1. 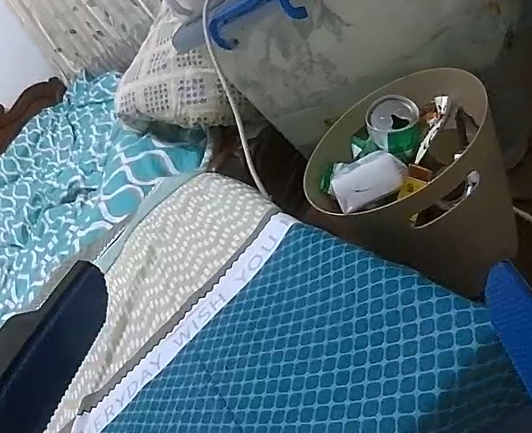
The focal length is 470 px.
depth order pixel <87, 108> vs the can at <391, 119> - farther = Pixel <87, 108>.
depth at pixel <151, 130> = 102 cm.
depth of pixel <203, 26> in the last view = 58 cm.
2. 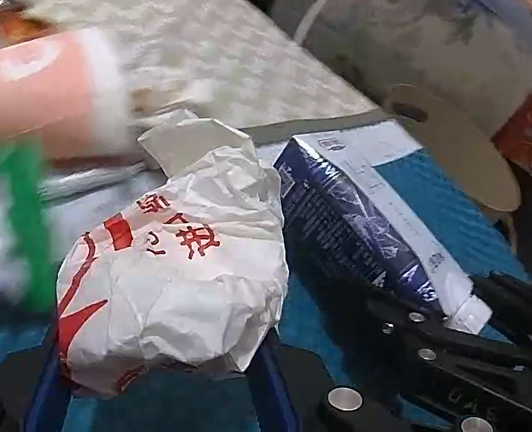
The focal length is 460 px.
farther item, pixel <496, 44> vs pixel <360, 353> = Pixel <496, 44>.
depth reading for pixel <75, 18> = 35 cm.
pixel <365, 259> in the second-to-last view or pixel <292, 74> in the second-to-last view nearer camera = Pixel <365, 259> in the second-to-last view.
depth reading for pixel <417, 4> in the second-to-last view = 45 cm.
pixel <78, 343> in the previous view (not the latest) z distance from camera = 10 cm.
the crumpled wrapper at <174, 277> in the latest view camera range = 10 cm.
